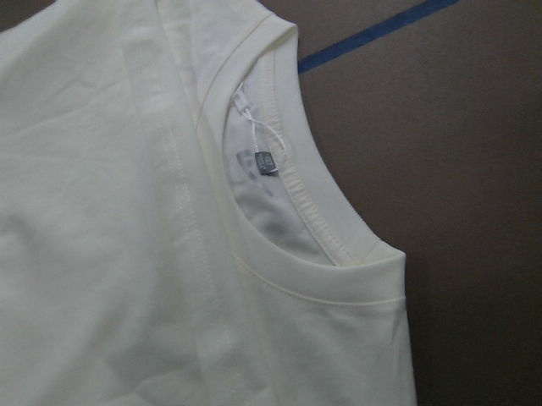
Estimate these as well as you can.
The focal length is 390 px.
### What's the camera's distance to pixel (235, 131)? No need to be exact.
approximately 10 inches

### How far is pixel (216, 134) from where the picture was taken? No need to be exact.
approximately 10 inches

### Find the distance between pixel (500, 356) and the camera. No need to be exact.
approximately 7 inches

